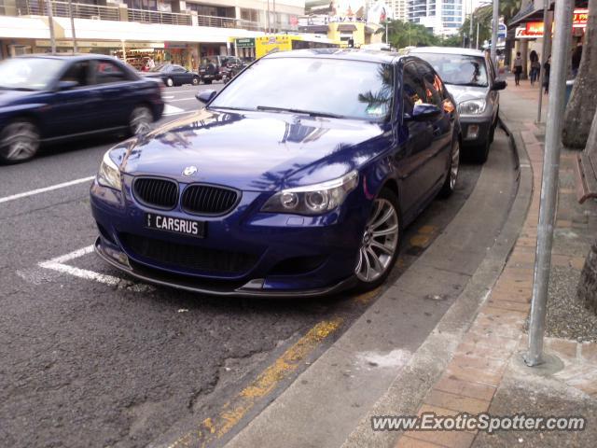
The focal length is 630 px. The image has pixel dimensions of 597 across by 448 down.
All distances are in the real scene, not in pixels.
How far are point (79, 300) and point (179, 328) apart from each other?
83 cm

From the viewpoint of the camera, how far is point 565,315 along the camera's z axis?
149 inches

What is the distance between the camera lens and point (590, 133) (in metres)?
7.40

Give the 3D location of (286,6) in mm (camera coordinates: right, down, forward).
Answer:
(-1421, -26539, 76625)

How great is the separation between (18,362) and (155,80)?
8989mm

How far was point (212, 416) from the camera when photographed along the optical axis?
9.91 ft

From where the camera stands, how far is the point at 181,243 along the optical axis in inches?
153

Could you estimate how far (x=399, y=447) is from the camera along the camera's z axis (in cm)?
262

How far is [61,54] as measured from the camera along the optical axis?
998 cm

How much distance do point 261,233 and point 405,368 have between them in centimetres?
113

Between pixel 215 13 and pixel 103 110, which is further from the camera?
pixel 215 13

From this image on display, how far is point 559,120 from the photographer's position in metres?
2.84

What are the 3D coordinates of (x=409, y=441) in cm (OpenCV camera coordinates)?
(47, 92, 265)

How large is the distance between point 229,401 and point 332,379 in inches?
21.9

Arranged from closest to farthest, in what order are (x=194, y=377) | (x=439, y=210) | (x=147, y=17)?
(x=194, y=377) → (x=439, y=210) → (x=147, y=17)

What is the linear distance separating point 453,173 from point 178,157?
168 inches

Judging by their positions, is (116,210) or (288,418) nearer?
(288,418)

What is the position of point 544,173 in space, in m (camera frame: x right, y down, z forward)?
(1.14, -0.24, 2.91)

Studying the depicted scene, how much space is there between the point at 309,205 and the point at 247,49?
154 ft

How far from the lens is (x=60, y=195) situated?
6918 millimetres

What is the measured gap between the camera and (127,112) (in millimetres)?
10719

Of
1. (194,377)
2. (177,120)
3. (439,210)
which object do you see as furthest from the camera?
(439,210)

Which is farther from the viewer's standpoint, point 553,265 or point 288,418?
point 553,265
